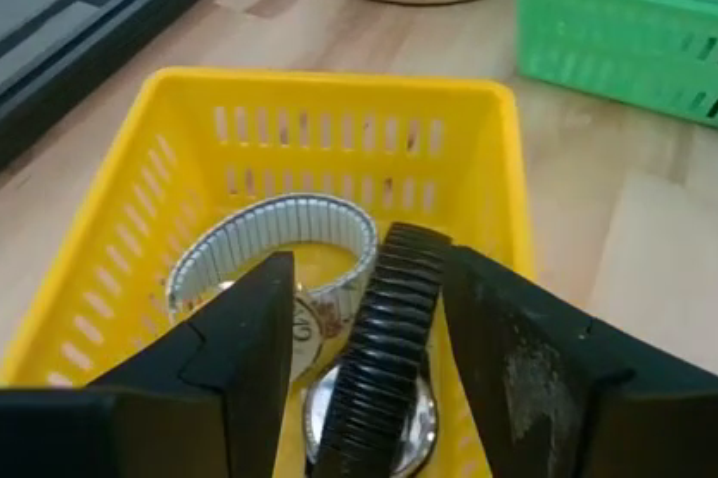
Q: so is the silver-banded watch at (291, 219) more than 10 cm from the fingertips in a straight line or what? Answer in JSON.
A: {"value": false}
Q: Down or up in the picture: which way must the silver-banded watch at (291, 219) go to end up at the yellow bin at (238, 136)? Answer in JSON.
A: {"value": "up"}
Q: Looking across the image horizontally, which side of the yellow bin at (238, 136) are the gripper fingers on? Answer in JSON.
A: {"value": "right"}
